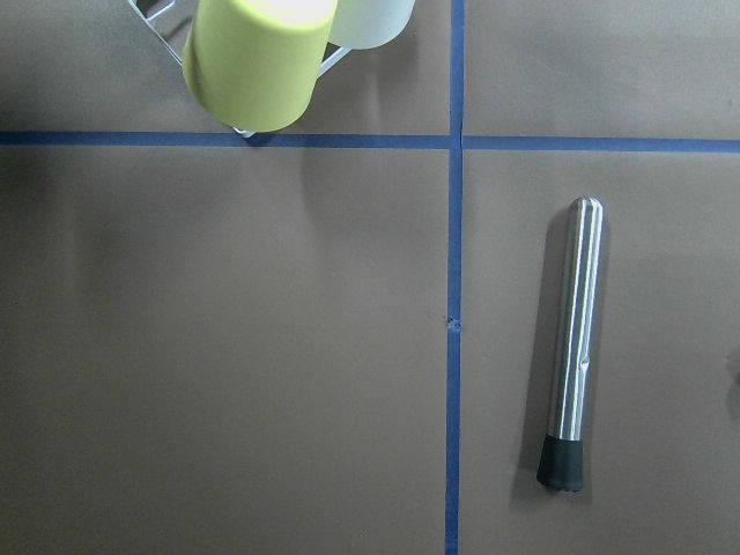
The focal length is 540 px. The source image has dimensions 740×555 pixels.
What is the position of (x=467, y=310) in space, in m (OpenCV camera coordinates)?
(0.071, 0.022, 0.395)

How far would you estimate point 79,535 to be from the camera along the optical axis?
0.39 m

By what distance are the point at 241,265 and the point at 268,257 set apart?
0.069ft

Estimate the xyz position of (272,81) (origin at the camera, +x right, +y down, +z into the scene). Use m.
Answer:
(-0.048, -0.098, 0.265)

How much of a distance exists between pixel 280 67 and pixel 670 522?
0.41 metres

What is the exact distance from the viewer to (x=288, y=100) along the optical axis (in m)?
0.28

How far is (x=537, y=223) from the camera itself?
39.5 cm

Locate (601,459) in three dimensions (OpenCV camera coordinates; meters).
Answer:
(0.172, 0.133, 0.399)

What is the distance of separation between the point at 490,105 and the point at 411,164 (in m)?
0.07

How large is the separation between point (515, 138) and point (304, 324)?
20.6 cm

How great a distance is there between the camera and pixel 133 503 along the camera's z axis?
0.39 m

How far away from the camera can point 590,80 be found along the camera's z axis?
39.4 cm

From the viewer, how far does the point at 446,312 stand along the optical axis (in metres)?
0.40

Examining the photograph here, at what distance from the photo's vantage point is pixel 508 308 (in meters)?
0.40

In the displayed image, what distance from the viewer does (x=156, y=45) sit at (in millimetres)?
387

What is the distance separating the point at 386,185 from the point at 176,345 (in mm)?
192

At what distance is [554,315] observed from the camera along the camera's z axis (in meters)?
0.40

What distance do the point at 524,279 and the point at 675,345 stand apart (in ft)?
0.41
